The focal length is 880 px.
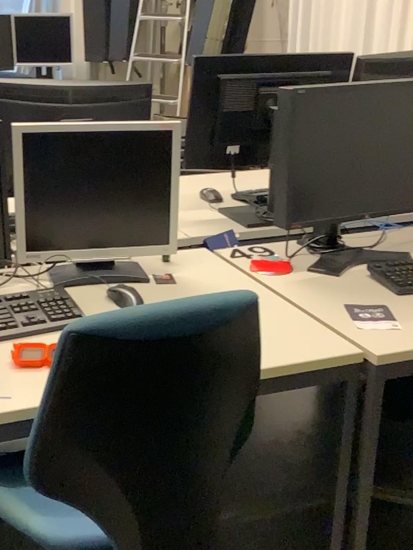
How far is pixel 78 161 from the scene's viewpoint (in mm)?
2168

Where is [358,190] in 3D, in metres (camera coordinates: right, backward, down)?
(0.41, -2.42, -0.23)

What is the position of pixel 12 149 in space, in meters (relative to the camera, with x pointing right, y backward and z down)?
(-0.47, -2.10, -0.30)

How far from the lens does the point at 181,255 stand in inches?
97.5

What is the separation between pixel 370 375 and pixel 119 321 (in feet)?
2.65

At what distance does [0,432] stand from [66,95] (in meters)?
1.44

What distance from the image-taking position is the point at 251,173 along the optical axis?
119 inches

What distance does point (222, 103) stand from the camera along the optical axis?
2813mm

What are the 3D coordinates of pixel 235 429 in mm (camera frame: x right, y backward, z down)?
(48, -1483, 261)

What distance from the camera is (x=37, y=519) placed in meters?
1.53

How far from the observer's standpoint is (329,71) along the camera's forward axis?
9.51ft

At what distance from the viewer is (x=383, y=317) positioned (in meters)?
2.08

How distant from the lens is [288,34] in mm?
4746

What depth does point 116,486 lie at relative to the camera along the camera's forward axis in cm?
137
